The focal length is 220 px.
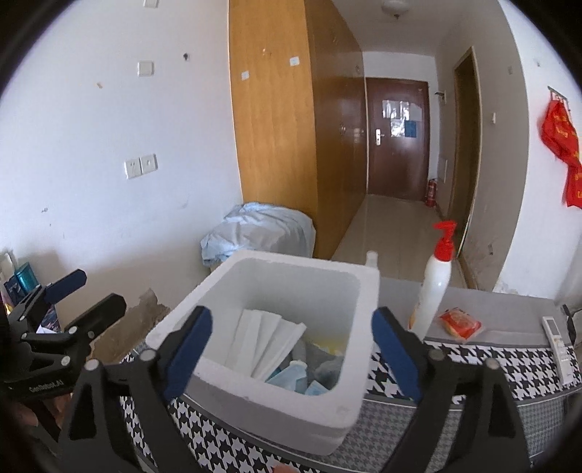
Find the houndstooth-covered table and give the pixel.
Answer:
(526, 377)

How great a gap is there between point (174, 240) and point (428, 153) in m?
3.591

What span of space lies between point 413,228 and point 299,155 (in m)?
1.785

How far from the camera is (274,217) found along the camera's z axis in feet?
4.571

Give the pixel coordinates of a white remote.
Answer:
(558, 342)

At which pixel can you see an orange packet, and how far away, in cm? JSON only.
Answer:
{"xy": [460, 322], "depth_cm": 28.8}

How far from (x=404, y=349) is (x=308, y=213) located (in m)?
1.402

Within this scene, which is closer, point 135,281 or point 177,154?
point 135,281

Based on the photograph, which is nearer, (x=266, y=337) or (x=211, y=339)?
(x=211, y=339)

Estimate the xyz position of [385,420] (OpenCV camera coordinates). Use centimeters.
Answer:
(12.0, 21.9, 20.0)

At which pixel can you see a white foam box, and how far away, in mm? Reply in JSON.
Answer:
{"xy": [349, 408], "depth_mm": 104}

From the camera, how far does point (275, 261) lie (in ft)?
0.849

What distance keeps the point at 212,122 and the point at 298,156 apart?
0.588 metres

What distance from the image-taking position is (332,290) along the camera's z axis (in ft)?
0.798

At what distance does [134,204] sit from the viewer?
2.805ft

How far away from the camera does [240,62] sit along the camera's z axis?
108.7cm

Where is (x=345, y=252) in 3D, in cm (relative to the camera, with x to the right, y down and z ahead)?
(49.4, 4.7, 199.1)

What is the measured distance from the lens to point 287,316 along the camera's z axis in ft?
0.936

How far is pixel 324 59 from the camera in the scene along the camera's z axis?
1133mm

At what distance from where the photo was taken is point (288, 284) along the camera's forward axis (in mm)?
263

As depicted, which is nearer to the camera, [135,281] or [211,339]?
[211,339]
